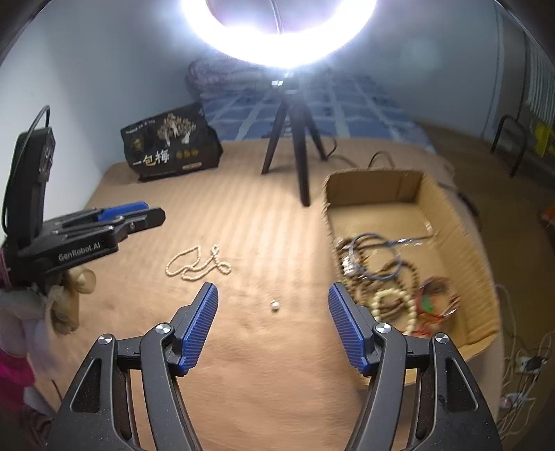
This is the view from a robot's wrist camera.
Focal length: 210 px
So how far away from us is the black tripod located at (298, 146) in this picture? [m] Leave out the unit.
0.30
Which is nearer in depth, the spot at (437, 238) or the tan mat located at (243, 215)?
spot at (437, 238)
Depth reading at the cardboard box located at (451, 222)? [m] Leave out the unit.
0.21
